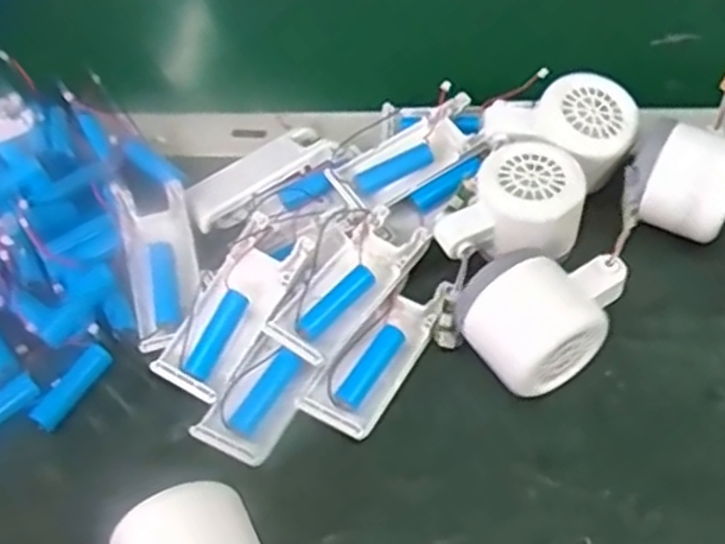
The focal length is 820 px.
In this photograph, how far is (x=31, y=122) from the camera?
538mm

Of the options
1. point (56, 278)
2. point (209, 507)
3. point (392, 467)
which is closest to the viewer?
point (209, 507)

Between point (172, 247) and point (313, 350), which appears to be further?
point (172, 247)

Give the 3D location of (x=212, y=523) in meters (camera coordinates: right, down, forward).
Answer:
(-0.064, 0.108, 0.350)

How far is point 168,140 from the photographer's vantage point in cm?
54.6

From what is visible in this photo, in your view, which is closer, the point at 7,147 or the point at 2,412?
the point at 2,412

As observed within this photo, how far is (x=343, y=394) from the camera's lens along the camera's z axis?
0.41m

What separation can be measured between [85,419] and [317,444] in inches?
4.86

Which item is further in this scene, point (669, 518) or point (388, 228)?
point (388, 228)

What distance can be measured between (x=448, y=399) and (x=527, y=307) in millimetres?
69

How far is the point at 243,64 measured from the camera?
1.00 m

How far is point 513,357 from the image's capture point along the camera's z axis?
38.9 cm

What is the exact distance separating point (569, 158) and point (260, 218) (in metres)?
0.17

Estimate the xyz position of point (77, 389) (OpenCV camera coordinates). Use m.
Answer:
(-0.150, 0.062, 0.427)

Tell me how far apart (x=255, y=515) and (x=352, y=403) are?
72 mm

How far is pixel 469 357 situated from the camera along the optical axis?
43.6 cm

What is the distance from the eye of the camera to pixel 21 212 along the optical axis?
46.6cm

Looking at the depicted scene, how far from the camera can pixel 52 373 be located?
43.7 cm

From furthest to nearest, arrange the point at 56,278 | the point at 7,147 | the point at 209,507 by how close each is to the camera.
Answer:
the point at 7,147
the point at 56,278
the point at 209,507

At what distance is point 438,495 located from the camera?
39.0 centimetres

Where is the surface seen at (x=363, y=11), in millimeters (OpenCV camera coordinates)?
(1, -278, 874)

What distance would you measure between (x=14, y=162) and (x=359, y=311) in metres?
0.25
